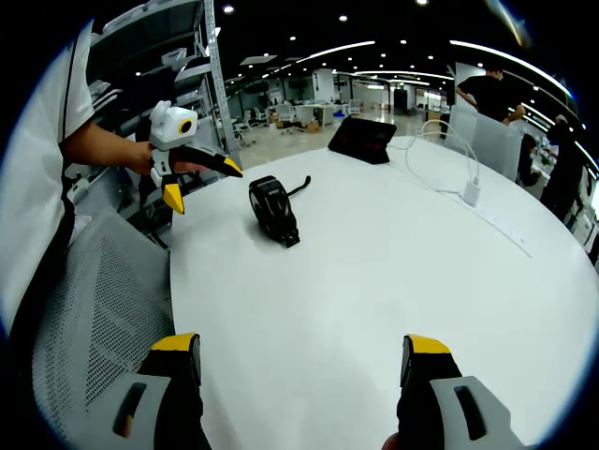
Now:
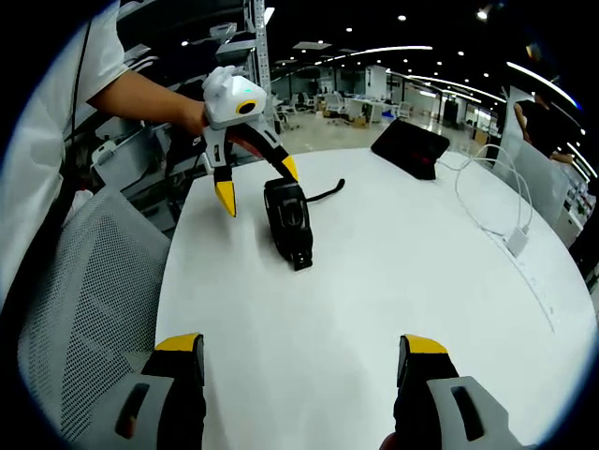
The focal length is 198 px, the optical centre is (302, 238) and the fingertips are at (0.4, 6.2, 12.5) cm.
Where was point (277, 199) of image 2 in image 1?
[263, 192]
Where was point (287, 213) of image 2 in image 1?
[273, 201]
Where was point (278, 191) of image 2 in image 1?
[262, 187]
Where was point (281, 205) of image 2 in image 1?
[267, 196]
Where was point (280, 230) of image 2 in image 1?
[268, 218]
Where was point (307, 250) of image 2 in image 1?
[293, 230]
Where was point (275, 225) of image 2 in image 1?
[263, 216]
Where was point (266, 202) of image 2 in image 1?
[252, 199]
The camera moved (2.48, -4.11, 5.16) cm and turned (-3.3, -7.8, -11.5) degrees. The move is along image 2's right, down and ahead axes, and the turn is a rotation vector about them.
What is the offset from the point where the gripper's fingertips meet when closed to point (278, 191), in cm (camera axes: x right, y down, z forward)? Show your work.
In image 1: (262, 187)
Lens distortion: small
Corrected for the turn = (262, 187) rotated by (3.3, 7.8, 11.5) degrees = (301, 171)
Parallax in x = 301 - 278 = 23 px
Pixels from centre = 301 - 302 = -1 px
Depth = (focal length · move right - pixels from centre · move ahead) / parallax = (198 · 2.48 - (-1) · 5.16) / 23 = (491.04 - (-5.16)) / 23 = 496.2 / 23 = 21.6 cm
Right of the camera = (x - centre x) · depth / focal length = (278 - 302) · 21.6 / 198 = -2.6 cm
Down from the camera = (y - centre y) · depth / focal length = (191 - 238) · 21.6 / 198 = -5.1 cm
Offset = (right, down, depth) - fingertips = (-2.6, -5.1, 21.6) - (0.4, 6.2, 12.5) = (-3.0, -11.3, 9.1) cm
Between the fingers? no
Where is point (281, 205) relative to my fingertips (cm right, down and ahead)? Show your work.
In image 1: (267, 196)
Lens distortion: small
Corrected for the turn = (267, 196) rotated by (3.3, 7.8, 11.5) degrees = (304, 181)
Parallax in y = 181 - 205 = -24 px
Pixels from centre = 181 - 238 = -57 px
Depth = (focal length · move down - pixels from centre · move ahead) / parallax = (198 · (-4.11) - (-57) · 5.16) / (-24) = (-813.78 - (-294.12)) / (-24) = -519.66 / (-24) = 21.7 cm
Right of the camera = (x - centre x) · depth / focal length = (281 - 302) · 21.7 / 198 = -2.3 cm
Down from the camera = (y - centre y) · depth / focal length = (205 - 238) · 21.7 / 198 = -3.6 cm
Offset = (right, down, depth) - fingertips = (-2.3, -3.6, 21.7) - (0.4, 6.2, 12.5) = (-2.7, -9.8, 9.2) cm
Between the fingers? no
